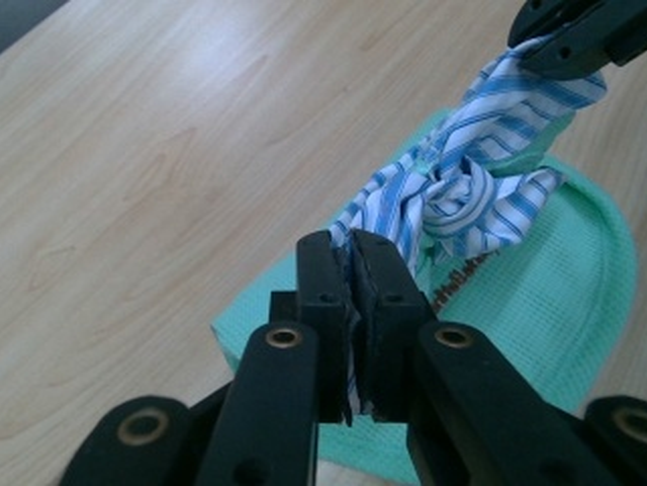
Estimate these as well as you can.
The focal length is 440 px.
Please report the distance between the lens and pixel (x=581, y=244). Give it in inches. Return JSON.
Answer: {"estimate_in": 8.2}
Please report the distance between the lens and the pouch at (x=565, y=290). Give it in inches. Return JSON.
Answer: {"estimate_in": 7.9}
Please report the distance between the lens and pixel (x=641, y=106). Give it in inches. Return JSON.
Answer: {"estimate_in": 9.7}
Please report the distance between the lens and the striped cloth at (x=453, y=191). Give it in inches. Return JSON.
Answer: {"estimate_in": 4.8}
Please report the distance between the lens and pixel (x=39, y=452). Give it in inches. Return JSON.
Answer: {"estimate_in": 7.4}
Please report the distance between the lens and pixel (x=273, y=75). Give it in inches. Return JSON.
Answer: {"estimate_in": 11.0}
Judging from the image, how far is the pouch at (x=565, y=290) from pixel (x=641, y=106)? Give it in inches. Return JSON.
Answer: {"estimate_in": 4.8}
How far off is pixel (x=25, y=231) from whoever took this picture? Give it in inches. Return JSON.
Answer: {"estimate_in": 9.5}
